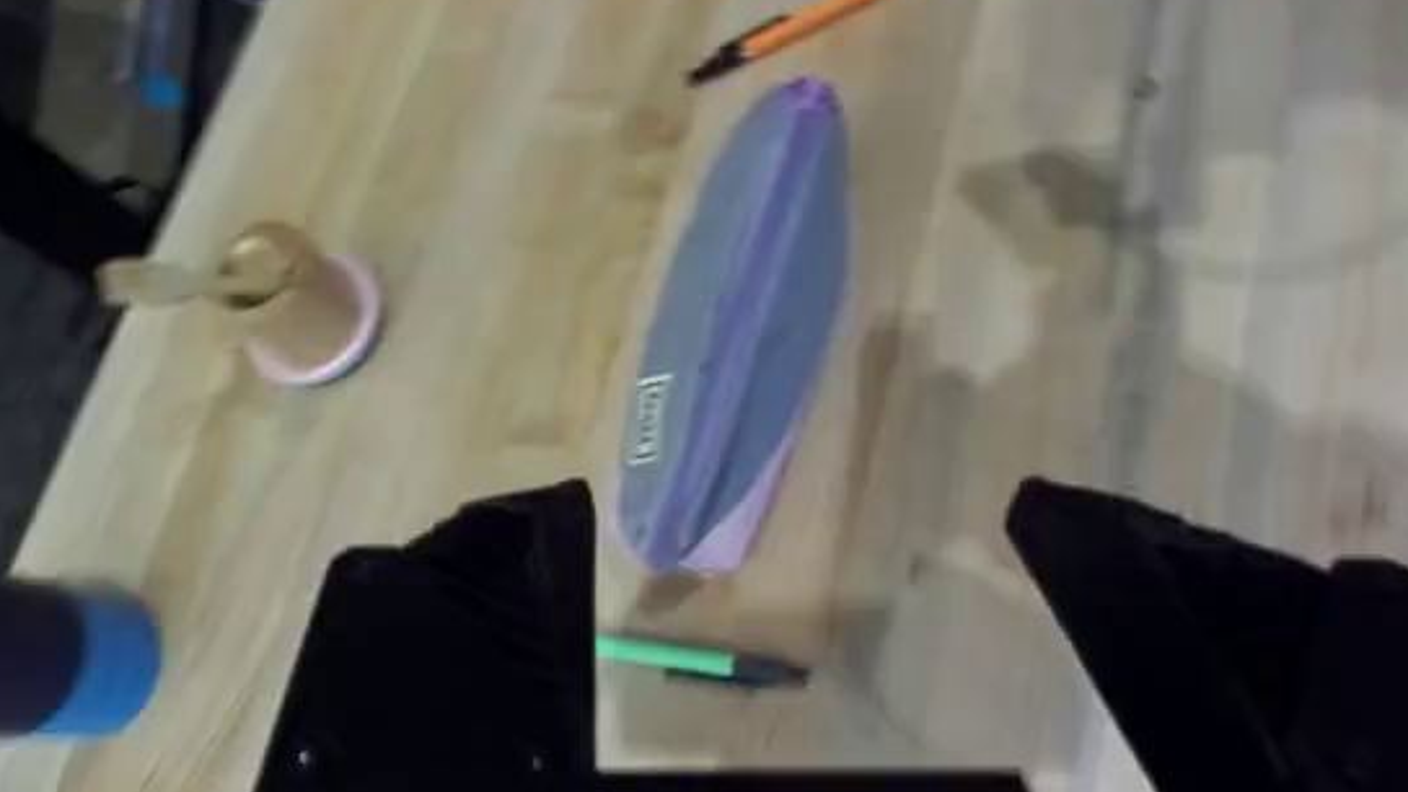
Input: Ignore everything else; how wide is the lilac fabric pouch at (759,270)?
[A] 8.0 centimeters
[B] 2.3 centimeters
[C] 4.3 centimeters
Output: A
Input: Give me the depth of the lilac fabric pouch at (759,270).
[A] 39.2 centimeters
[B] 20.1 centimeters
[C] 76.3 centimeters
Output: A
Input: The green pen at (746,671) is how far from the camera?
[A] 23.3 centimeters
[B] 42.2 centimeters
[C] 76.6 centimeters
Output: B
Input: Where along the depth axis is the orange pen at (793,27), counting from the camera?
[A] 74.4 centimeters
[B] 105.5 centimeters
[C] 52.5 centimeters
[D] 37.0 centimeters
Output: C
Input: how far the green pen at (746,671) from the orange pen at (793,27)
[A] 35.2 centimeters
[B] 25.0 centimeters
Output: A
